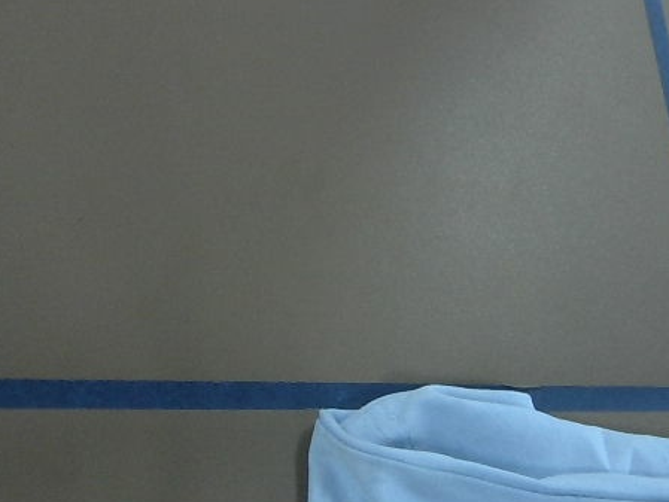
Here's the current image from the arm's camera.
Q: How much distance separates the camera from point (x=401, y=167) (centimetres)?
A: The camera is 29.0 centimetres from point (x=401, y=167).
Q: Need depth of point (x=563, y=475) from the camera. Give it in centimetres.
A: Estimated at 24.3 centimetres.
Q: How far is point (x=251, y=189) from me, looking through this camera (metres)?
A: 0.276 metres.
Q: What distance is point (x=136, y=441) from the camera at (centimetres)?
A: It's 23.6 centimetres away.
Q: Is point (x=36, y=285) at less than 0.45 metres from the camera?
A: yes
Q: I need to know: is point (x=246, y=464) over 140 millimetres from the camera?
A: yes
